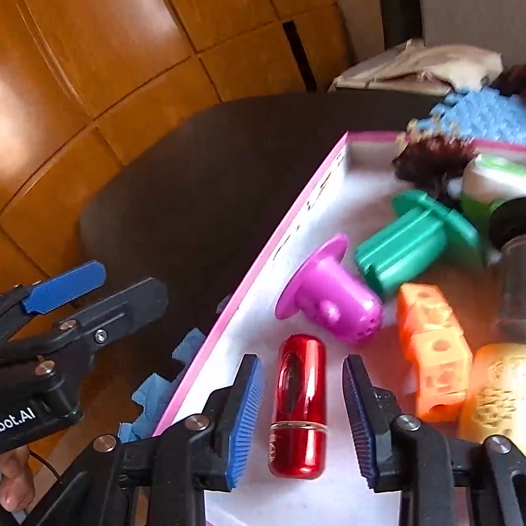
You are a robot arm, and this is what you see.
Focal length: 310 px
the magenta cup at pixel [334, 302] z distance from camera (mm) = 149
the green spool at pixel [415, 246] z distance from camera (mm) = 156
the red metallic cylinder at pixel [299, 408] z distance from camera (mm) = 131
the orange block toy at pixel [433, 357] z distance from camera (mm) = 108
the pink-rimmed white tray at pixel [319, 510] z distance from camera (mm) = 117
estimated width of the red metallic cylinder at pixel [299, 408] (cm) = 2.3
